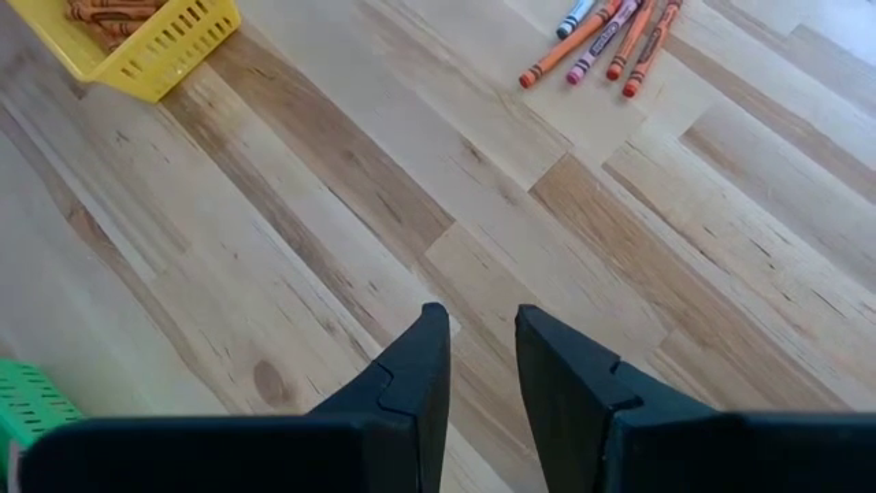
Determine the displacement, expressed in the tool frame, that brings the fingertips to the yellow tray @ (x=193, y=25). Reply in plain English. It's 18.0 cm left, 9.1 cm up and 23.0 cm forward in the gripper's frame.
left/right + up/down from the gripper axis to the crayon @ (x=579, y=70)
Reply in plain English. The alignment correction needed for the crayon @ (x=579, y=70) in the gripper's frame is 7.5 cm right and 6.2 cm up.
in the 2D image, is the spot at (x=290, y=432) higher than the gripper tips No.
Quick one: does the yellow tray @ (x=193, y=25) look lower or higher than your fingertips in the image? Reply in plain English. In the image, the yellow tray @ (x=193, y=25) appears higher than the fingertips.
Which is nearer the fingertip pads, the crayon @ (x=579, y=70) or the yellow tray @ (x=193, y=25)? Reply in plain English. Nearer: the crayon
